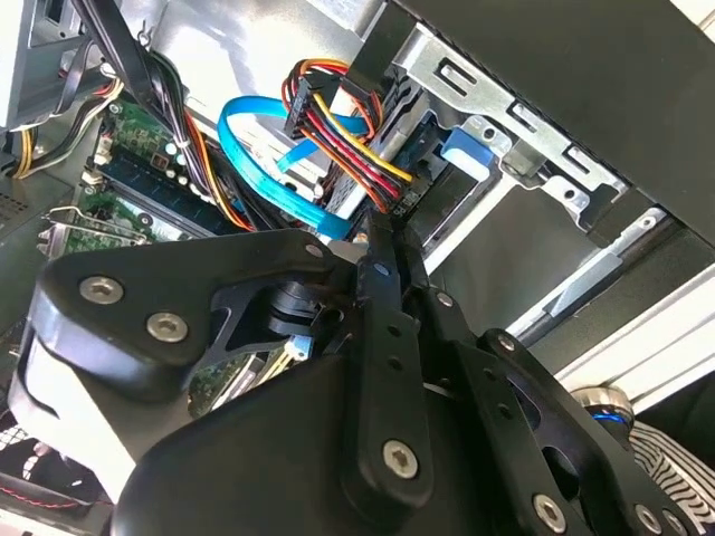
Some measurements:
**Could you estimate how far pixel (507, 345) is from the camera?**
~0.121 m

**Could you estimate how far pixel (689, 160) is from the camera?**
~0.124 m

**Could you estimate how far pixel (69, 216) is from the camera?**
~0.321 m

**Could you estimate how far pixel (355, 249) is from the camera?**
~0.136 m

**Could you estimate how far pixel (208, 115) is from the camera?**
~0.307 m

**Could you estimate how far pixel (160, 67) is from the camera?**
~0.222 m

